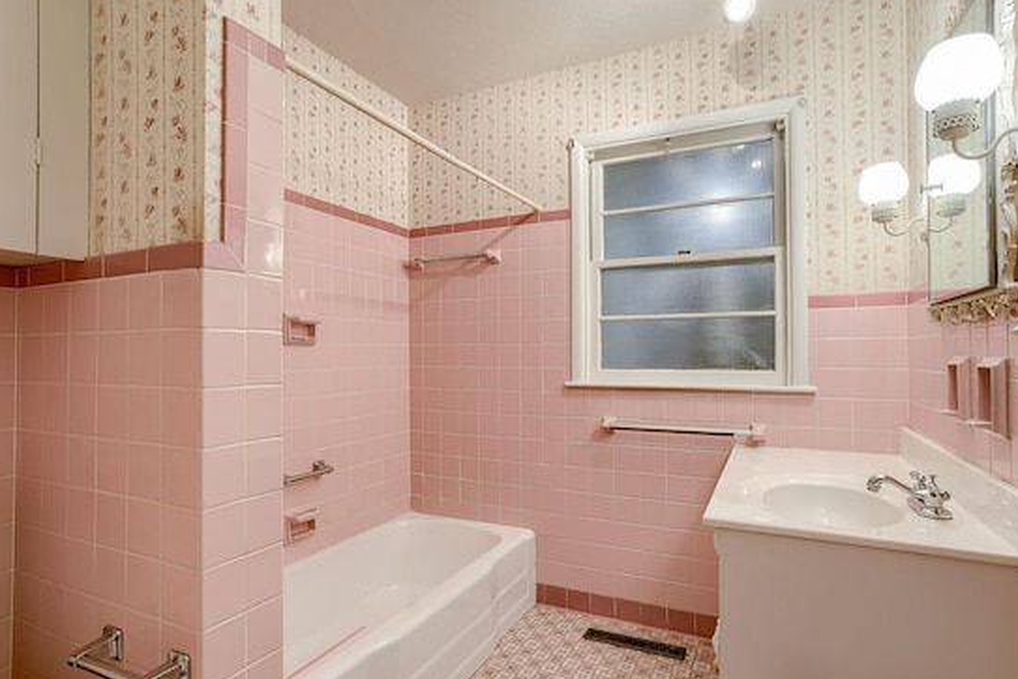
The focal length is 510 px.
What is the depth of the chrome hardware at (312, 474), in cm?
211.9
